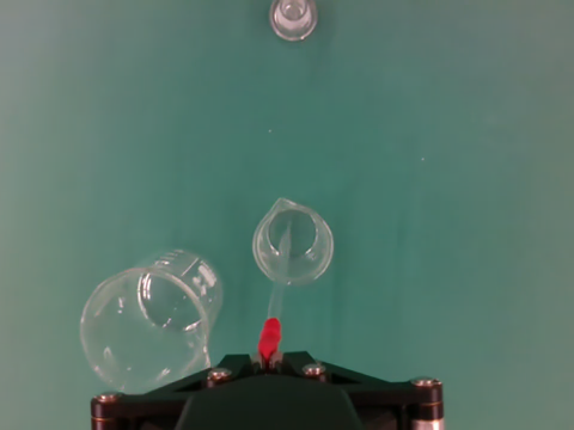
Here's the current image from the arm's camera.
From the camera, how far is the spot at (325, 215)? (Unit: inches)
18
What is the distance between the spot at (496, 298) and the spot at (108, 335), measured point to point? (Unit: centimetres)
34
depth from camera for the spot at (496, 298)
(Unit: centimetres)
47
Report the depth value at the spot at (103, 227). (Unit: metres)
0.47
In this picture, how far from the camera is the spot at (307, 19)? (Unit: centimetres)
45
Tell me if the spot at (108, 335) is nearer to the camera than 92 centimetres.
Yes
